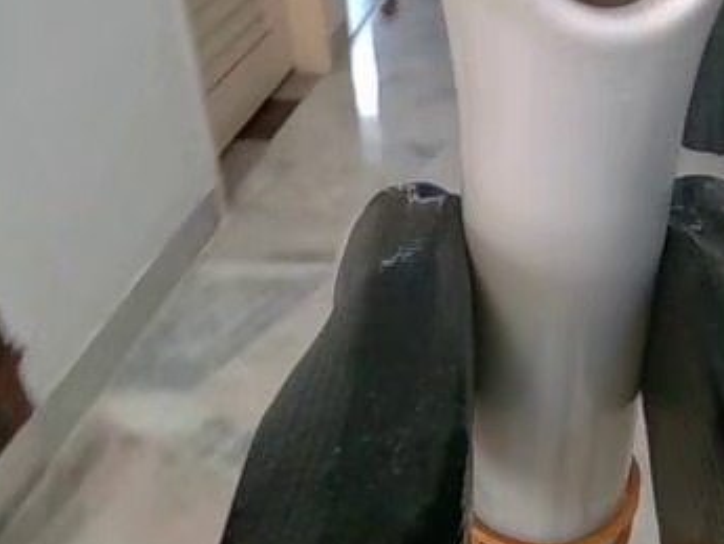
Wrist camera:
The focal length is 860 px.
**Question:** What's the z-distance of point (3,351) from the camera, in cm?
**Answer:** Approx. 98.4 centimetres.

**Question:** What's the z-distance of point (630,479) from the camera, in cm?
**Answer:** Approx. 11.2 centimetres.

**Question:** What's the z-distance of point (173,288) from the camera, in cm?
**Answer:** Approx. 132.0 centimetres.

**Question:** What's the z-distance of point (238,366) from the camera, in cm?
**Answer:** Approx. 118.0 centimetres.

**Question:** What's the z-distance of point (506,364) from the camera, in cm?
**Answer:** Approx. 8.4 centimetres.

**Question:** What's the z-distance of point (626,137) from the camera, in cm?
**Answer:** Approx. 7.2 centimetres.

